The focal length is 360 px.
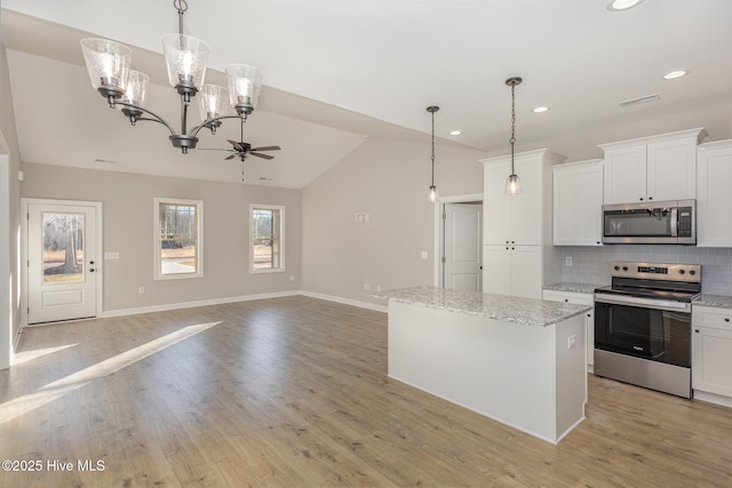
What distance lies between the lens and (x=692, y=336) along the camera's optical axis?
3268 mm

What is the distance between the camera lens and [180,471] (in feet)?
7.57

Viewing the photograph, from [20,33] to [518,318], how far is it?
415 cm

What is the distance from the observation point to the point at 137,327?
233 inches

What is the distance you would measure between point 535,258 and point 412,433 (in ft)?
8.71

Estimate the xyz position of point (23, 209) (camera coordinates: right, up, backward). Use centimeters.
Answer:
(-535, 54, -569)

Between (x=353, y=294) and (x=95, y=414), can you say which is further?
(x=353, y=294)

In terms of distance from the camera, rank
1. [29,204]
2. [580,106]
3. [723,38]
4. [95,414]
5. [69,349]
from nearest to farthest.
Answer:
[723,38] → [95,414] → [580,106] → [69,349] → [29,204]

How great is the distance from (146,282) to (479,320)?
6.50 metres

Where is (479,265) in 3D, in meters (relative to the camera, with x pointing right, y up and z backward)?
(2.02, -0.39, -6.46)

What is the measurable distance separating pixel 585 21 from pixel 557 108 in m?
1.58

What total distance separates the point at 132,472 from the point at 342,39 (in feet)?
10.3

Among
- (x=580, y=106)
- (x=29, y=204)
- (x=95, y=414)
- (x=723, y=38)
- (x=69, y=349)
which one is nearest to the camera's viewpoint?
(x=723, y=38)

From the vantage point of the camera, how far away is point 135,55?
2738 mm

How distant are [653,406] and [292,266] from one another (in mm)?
7395

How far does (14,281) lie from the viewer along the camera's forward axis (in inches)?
182

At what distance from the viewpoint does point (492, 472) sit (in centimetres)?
229

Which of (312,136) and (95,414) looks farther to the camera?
(312,136)

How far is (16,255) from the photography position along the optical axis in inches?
188

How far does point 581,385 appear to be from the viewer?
9.74 ft

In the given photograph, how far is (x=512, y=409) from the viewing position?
2.86 m

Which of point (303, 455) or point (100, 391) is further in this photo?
point (100, 391)

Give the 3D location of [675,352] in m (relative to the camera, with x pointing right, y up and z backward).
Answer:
(2.84, -1.00, -3.35)
